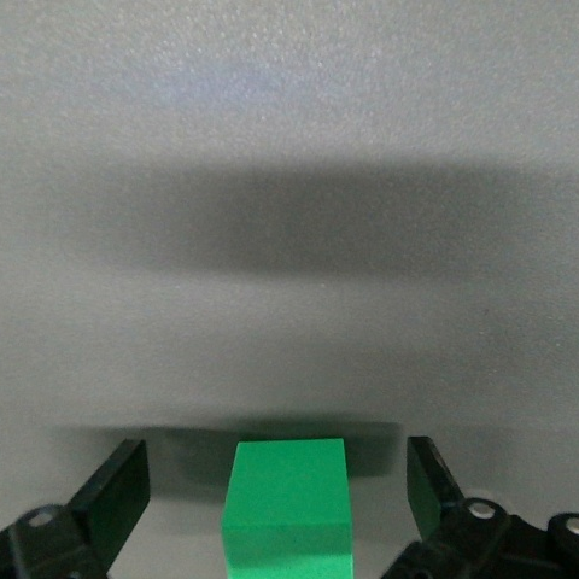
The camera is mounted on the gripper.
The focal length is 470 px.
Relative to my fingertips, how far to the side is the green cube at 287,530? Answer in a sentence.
Measured sideways from the fingers, the position of the green cube at 287,530 is 0.5 centimetres right.
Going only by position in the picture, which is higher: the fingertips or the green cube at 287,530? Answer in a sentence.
The fingertips are higher in the picture.
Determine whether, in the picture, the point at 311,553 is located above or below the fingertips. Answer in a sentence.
The point at 311,553 appears below the fingertips in the picture.
